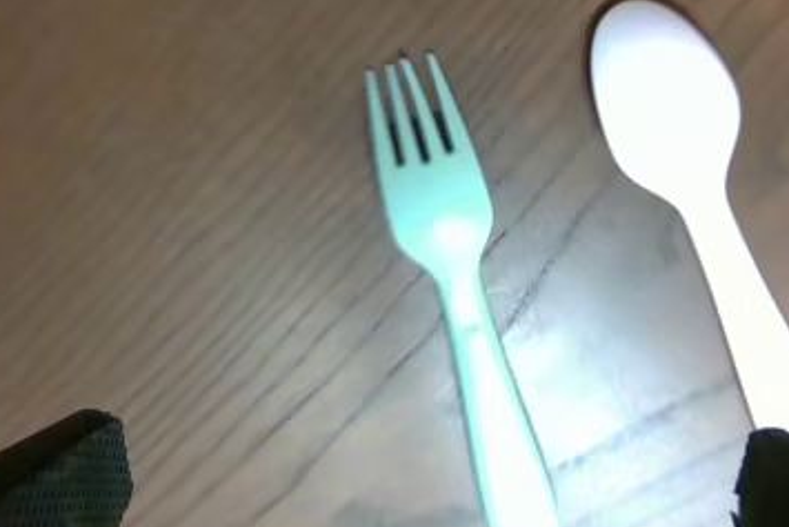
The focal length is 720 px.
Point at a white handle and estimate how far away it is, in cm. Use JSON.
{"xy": [785, 401], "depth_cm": 21.9}
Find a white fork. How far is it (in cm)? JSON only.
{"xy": [425, 158], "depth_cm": 17.6}
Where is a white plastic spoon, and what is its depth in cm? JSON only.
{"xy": [663, 83], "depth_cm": 17.4}
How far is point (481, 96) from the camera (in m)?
0.180
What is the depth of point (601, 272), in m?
0.200
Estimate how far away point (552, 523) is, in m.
0.230
